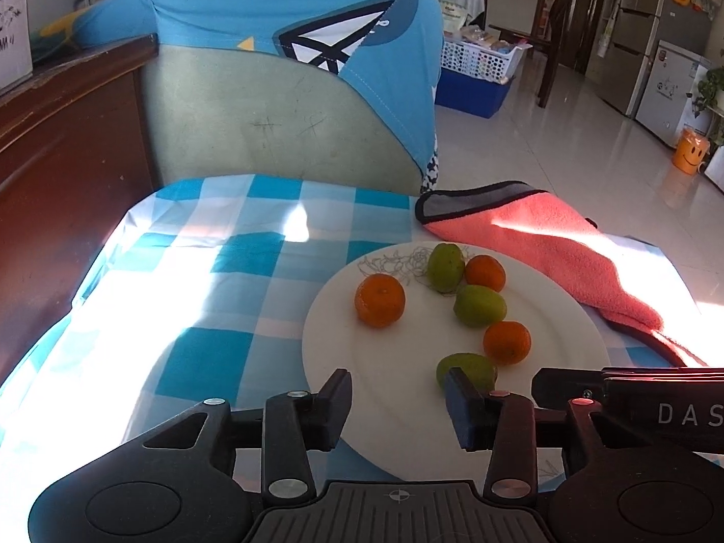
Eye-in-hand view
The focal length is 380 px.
(1) Length of the straight line joining the blue cover near (367, 24) and the white plate near (398, 424)? Tell me briefly.
Solution: About 318 millimeters.
(2) How wide is the green fruit near (480, 307) from the gripper's point of view? Tell me briefly.
Solution: Around 35 millimeters across.
(3) how far away is the green fruit near (480, 307) from the camera in this shot
Answer in a sentence.
Solution: It's about 246 millimeters away.
(4) How far is the white plate from where the picture was taken? Tell me briefly.
Solution: Close to 194 millimeters.
